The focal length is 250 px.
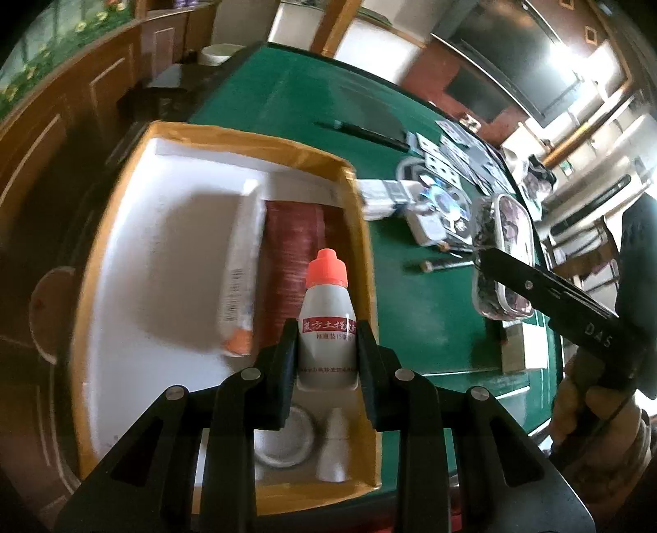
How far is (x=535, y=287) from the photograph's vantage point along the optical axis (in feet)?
0.357

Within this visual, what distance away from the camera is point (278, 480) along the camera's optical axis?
143 millimetres

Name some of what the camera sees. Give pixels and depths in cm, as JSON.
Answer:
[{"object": "small white bottle", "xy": [327, 320], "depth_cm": 10.5}, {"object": "green table", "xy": [431, 311], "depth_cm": 27.7}, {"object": "white tube", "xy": [242, 266], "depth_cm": 17.8}, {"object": "dark red case", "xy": [287, 262], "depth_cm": 20.2}, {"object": "yellow-edged box", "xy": [353, 192], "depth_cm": 24.3}]

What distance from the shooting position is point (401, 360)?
24.0 cm

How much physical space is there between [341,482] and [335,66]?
74.2 centimetres

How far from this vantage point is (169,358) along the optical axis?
0.521 feet

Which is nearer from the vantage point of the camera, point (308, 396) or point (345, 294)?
point (345, 294)

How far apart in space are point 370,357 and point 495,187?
60.8 cm

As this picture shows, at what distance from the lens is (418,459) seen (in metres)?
0.044

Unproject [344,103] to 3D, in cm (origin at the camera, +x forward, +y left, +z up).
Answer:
(40.0, -3.5, 30.8)

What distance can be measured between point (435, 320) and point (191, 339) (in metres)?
0.255

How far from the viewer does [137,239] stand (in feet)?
0.580

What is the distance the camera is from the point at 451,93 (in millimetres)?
1316

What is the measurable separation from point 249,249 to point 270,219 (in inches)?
1.60

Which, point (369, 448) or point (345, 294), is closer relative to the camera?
point (345, 294)

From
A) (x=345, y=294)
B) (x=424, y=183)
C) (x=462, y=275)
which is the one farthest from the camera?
(x=424, y=183)

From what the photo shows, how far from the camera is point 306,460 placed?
154mm

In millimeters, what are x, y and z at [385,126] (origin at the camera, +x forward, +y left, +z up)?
(411, -112, 264)
